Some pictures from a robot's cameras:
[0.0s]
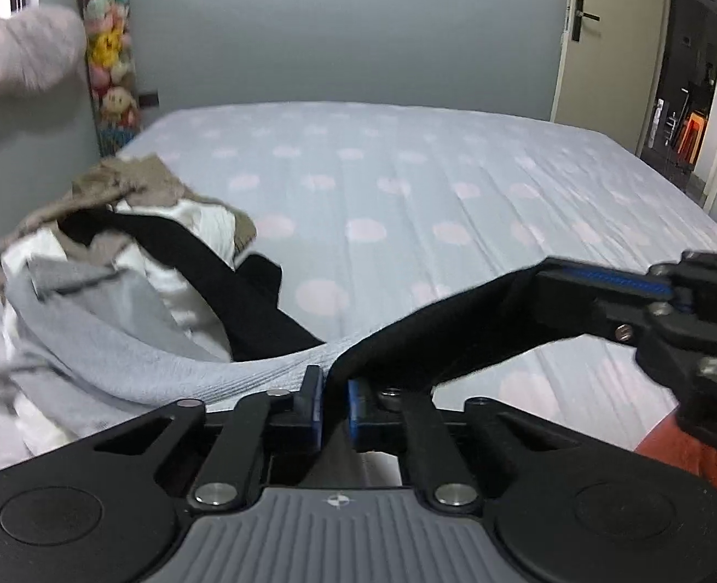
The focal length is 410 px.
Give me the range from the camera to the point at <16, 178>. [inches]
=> 43.2
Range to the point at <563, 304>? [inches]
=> 7.4
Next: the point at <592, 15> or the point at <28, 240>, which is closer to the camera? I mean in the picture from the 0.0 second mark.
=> point at <28, 240>
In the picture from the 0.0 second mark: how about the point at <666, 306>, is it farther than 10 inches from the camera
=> no
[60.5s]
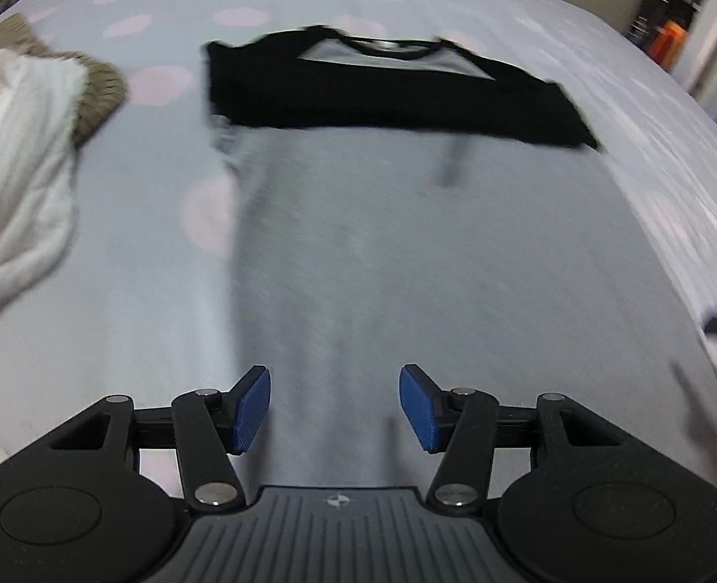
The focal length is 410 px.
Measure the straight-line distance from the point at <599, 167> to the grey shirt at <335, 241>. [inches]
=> 11.5
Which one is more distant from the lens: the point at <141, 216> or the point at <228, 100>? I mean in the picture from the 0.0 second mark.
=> point at <228, 100>
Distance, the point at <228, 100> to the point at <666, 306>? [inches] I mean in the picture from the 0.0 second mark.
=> 78.2
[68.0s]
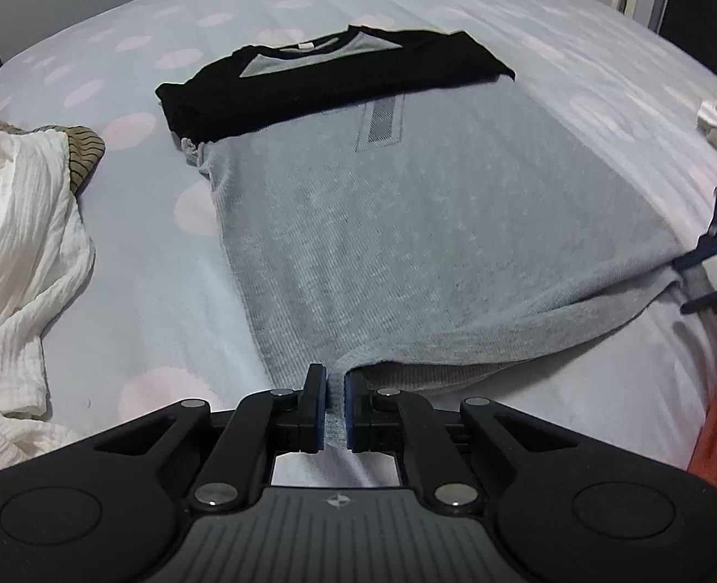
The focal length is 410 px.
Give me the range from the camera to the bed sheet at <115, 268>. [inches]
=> 10.0
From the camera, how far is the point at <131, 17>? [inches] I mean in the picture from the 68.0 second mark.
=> 24.4
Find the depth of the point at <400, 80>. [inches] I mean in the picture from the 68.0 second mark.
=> 14.8
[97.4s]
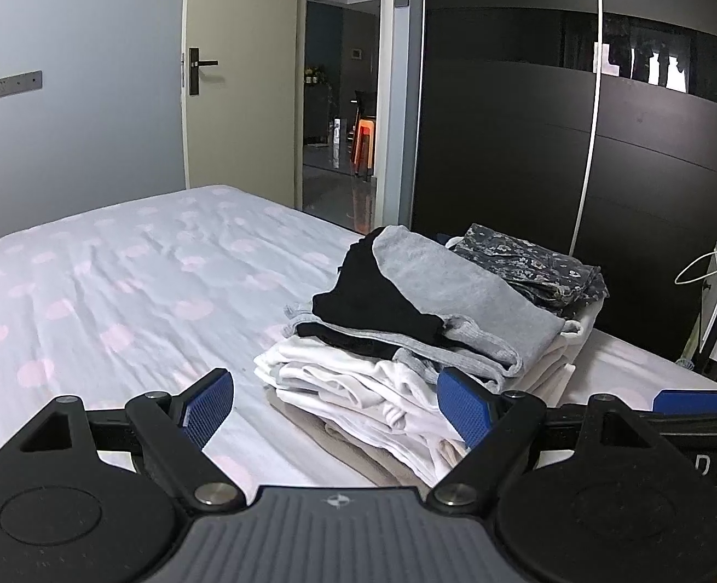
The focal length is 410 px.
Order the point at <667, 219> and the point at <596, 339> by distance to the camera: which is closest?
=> point at <596, 339>
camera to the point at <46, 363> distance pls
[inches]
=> 16.8
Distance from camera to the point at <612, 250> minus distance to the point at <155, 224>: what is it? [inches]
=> 20.2
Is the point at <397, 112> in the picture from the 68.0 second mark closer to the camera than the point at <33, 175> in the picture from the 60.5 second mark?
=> no
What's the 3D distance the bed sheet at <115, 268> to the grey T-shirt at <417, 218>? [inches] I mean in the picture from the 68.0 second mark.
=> 8.5
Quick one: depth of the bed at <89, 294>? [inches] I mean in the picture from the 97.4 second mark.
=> 23.5
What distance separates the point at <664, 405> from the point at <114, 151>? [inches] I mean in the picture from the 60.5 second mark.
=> 16.6
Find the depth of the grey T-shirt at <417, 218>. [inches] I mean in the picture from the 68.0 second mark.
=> 10.9
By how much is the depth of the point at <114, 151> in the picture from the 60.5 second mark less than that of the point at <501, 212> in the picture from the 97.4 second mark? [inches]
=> 59.9
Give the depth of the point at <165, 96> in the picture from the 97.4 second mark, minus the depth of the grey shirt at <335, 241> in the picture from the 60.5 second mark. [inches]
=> 51.7
